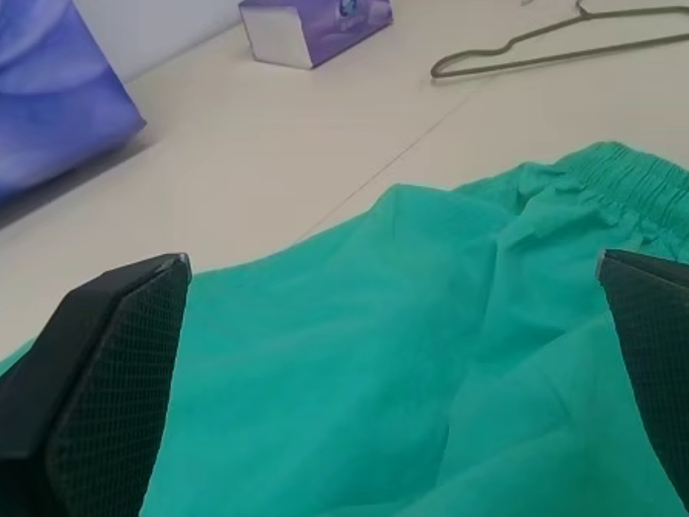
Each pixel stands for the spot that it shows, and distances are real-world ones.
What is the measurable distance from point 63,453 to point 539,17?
56.3cm

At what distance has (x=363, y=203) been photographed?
1.178 ft

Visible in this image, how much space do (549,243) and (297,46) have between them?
38.1 cm

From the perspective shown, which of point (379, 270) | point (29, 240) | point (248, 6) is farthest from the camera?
point (248, 6)

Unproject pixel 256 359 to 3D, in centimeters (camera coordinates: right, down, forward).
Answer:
(-3.6, 4.0, 25.0)

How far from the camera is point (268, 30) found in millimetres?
575

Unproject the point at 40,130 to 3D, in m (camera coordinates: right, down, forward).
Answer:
(-0.223, -0.095, 0.436)

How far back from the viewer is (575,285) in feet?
0.77

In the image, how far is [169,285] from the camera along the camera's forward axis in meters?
0.10

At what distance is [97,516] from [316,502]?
0.13 metres

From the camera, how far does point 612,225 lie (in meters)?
0.27

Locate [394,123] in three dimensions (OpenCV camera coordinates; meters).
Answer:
(0.036, -0.098, 0.432)

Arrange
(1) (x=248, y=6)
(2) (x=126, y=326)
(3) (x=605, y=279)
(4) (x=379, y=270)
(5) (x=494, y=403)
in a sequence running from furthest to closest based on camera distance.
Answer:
(1) (x=248, y=6), (4) (x=379, y=270), (5) (x=494, y=403), (3) (x=605, y=279), (2) (x=126, y=326)

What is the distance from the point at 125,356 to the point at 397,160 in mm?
327

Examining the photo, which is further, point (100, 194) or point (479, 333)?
point (100, 194)

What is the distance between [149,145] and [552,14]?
37.3 centimetres

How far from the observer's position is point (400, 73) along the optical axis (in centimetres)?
50.1

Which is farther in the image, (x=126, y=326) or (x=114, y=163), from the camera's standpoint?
(x=114, y=163)

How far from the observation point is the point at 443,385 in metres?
0.21

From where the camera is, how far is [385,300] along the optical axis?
0.839ft

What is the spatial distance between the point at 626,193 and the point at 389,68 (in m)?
0.29

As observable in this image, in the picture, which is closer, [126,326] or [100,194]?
[126,326]

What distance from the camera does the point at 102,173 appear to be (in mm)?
476
